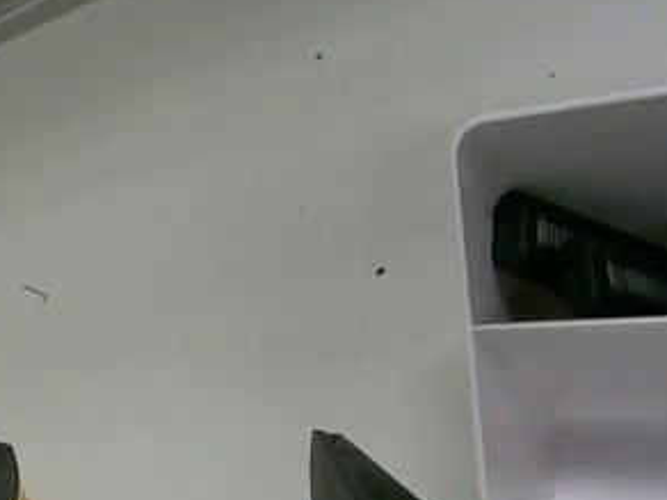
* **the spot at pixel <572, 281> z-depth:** 253 mm
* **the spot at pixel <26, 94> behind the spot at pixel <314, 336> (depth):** 118 mm
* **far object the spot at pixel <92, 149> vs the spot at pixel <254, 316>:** the spot at pixel <92, 149>
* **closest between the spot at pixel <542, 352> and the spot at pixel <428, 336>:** the spot at pixel <542, 352>
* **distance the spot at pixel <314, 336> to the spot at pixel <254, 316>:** 31 mm
